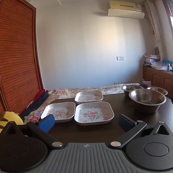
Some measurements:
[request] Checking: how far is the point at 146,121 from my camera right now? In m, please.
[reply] 0.291
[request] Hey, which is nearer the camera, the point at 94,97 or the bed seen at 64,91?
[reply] point at 94,97
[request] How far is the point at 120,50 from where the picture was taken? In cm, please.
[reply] 201.6
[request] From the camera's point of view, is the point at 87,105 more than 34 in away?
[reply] No
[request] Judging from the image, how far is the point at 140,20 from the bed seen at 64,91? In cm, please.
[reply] 239.2
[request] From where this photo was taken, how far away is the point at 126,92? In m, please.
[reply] 0.496
